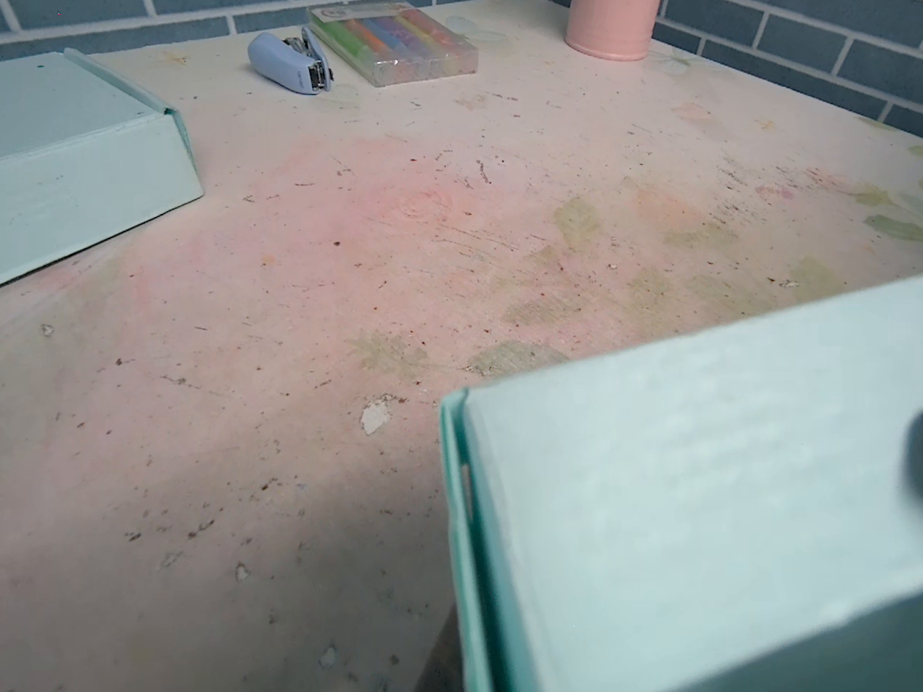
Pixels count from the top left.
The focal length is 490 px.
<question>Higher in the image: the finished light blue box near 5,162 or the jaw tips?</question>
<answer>The finished light blue box near 5,162.</answer>
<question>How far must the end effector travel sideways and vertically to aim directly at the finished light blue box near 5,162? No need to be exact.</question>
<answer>0.21 metres left, 0.06 metres up.</answer>
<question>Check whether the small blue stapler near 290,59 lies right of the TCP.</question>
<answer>No.</answer>
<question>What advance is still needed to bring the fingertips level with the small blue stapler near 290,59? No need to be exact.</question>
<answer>0.35 metres.</answer>
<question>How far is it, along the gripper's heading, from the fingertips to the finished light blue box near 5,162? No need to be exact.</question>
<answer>0.15 metres.</answer>
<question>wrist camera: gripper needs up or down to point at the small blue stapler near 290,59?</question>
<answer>Up.</answer>
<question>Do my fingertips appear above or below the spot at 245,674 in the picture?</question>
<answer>Above.</answer>
